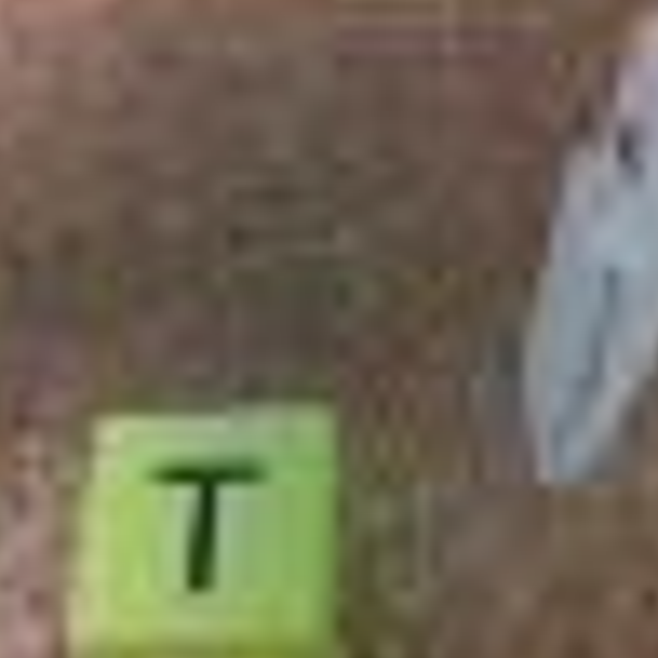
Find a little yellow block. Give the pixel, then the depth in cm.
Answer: column 221, row 570, 18 cm
